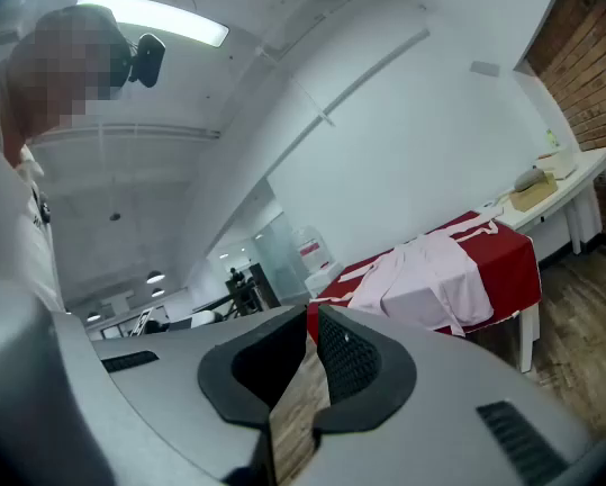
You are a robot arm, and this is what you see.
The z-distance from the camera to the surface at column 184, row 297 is 4.89 meters.
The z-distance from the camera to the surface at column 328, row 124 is 1.34 meters.
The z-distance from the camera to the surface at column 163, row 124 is 1.69 meters.
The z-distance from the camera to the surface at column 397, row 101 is 0.95 meters.
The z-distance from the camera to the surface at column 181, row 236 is 4.74 meters.
